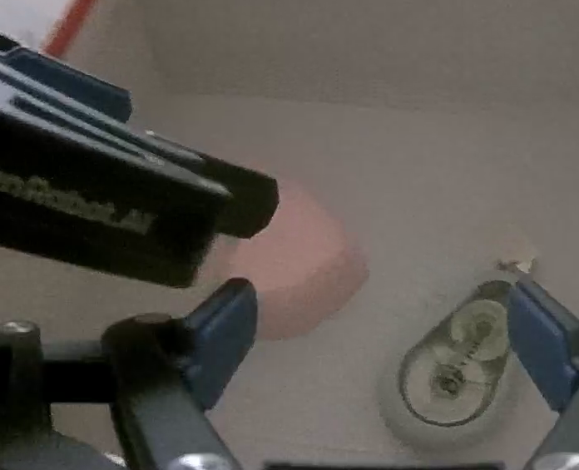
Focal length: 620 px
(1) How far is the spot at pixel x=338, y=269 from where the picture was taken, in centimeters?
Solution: 25.5 cm.
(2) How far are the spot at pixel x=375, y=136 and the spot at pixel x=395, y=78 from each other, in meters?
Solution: 0.031 m.
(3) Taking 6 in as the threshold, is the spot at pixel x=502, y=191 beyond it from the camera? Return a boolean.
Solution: True
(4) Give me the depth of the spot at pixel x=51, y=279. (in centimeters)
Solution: 23.8 cm.
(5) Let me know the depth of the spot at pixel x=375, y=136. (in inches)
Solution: 12.1 in.
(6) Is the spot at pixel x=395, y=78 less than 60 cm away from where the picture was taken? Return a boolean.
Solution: True
